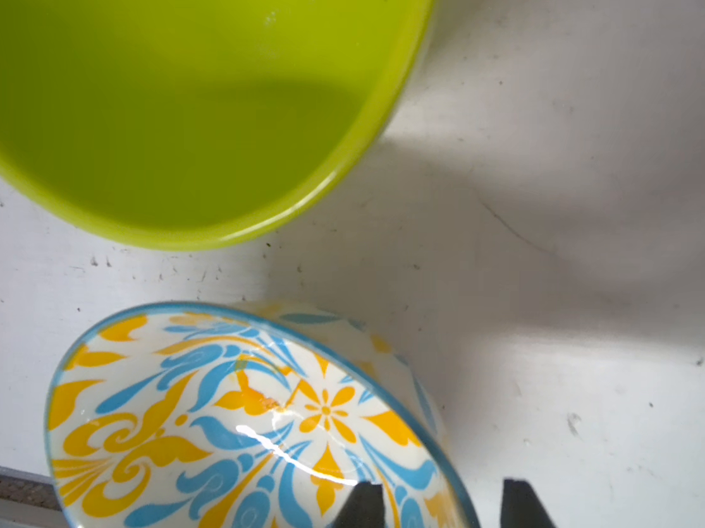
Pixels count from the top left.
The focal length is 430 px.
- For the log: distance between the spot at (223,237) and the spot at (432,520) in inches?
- around 3.7 inches
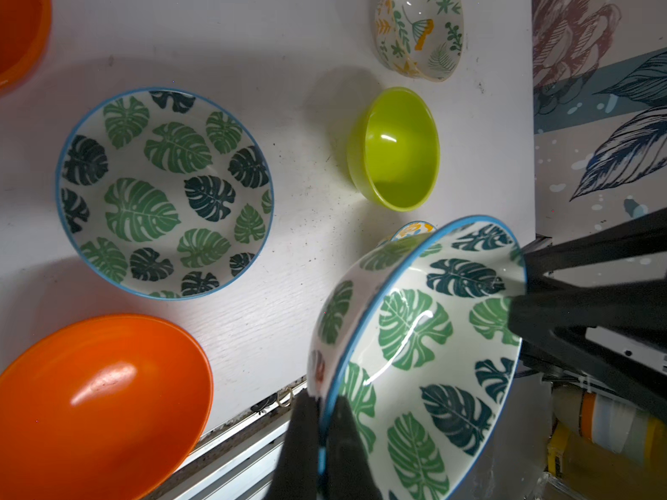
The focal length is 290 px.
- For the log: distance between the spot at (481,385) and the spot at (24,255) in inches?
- around 11.0 inches
